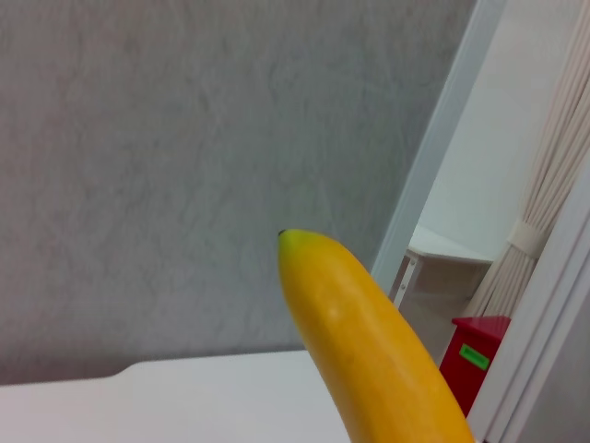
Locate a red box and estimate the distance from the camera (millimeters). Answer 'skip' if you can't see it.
(479, 354), 1531 mm
